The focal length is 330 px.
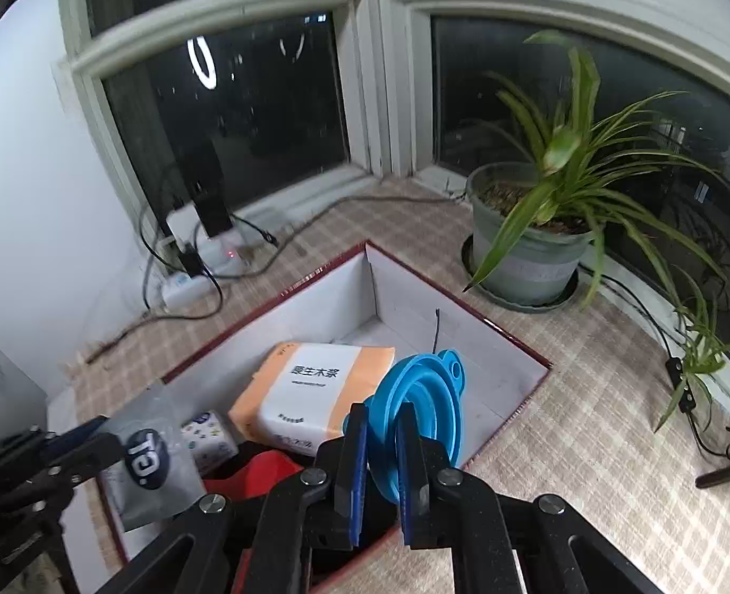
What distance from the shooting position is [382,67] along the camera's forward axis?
1.439 feet

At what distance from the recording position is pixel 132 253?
14.61 inches

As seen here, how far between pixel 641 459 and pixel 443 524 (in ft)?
0.993

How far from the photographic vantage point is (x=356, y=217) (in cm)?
51.0

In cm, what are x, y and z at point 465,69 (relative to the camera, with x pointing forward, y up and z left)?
(39.8, 35.2, -14.5)

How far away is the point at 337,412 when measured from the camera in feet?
0.664

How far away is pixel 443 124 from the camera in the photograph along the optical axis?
1.657 ft

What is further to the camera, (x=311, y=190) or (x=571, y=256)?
(x=311, y=190)

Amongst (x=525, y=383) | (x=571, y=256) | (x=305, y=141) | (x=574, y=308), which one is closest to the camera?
(x=525, y=383)

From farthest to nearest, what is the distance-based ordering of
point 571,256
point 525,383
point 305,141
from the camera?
point 305,141
point 571,256
point 525,383

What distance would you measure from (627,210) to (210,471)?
0.455 m

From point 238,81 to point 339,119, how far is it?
0.204 m

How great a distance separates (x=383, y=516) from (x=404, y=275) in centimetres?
18.8

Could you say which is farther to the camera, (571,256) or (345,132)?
(345,132)

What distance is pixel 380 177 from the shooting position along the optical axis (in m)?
0.588

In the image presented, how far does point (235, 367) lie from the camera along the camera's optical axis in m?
0.261

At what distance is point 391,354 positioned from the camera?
0.245 meters

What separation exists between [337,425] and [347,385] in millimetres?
33

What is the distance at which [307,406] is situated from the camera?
21.1 cm

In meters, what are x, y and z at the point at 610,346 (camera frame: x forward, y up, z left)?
(0.296, -0.050, -0.280)

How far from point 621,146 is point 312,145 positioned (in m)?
0.476

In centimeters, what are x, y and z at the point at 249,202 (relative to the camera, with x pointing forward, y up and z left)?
(52.4, 16.5, 19.7)

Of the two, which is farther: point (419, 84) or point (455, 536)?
point (419, 84)
